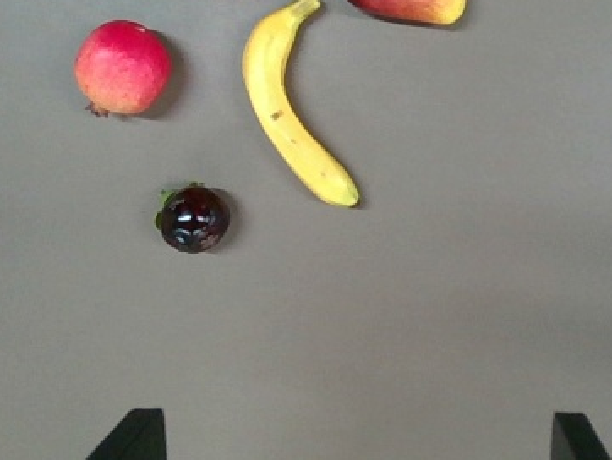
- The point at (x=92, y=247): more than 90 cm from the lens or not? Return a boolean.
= false
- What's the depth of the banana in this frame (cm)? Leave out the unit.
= 57.4
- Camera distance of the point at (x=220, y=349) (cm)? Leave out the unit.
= 66.2
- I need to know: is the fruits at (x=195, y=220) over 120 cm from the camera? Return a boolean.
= false
